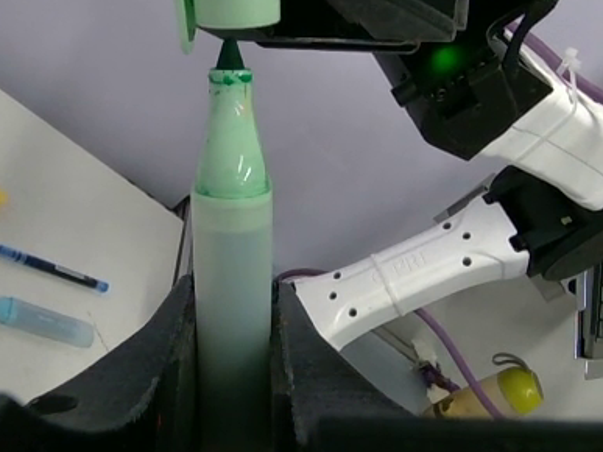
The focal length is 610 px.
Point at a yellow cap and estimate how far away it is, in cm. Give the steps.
Pixel: (516, 381)
Endpoints: (511, 368), (532, 410)
Size in the image = √((532 - 511)² + (410 - 368)²) = 47 px
Actual size ≈ 6.1 cm
Distance = focal length · actual size / size in the image = 610 · 6.1 / 47 = 79.2 cm
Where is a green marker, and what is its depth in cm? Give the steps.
Pixel: (232, 189)
Endpoints: (197, 298), (270, 298)
Size in the image = 270 - 197 = 73 px
Actual size ≈ 1.3 cm
Distance = focal length · actual size / size in the image = 610 · 1.3 / 73 = 10.9 cm
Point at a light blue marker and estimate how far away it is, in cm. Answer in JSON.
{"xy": [11, 310], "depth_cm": 48.8}
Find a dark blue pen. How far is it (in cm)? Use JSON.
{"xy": [5, 251], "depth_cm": 52.9}
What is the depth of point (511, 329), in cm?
109.0
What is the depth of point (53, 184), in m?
0.63
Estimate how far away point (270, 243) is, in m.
0.11
